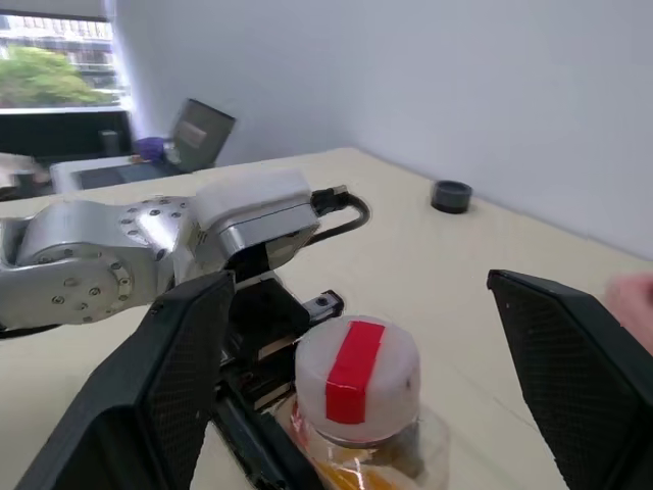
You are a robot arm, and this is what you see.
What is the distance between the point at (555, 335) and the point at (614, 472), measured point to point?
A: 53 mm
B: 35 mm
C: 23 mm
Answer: C: 23 mm
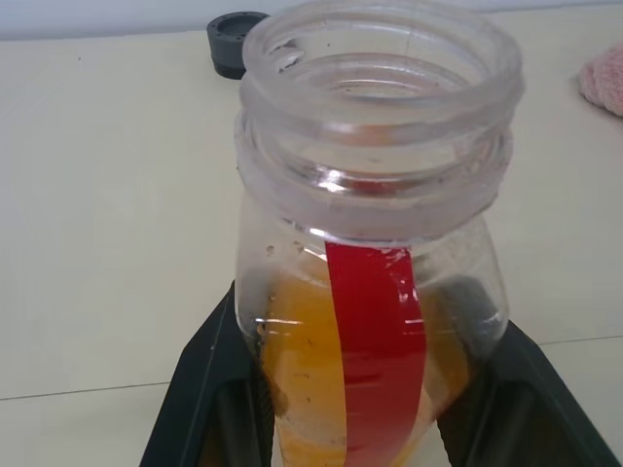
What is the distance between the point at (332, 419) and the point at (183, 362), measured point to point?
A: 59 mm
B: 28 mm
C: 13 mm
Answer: B: 28 mm
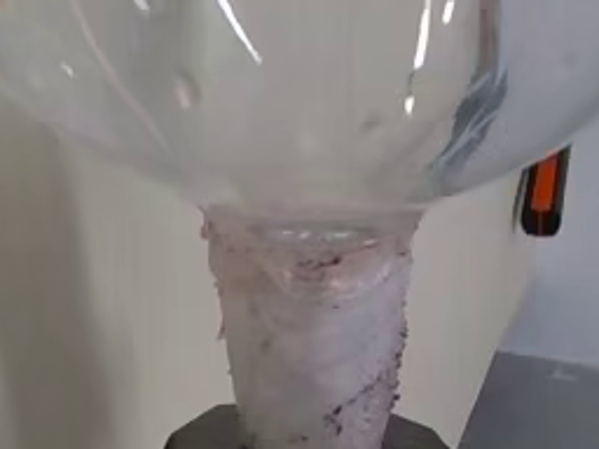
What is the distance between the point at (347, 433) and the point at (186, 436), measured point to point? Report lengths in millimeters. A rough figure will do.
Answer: 16 mm.
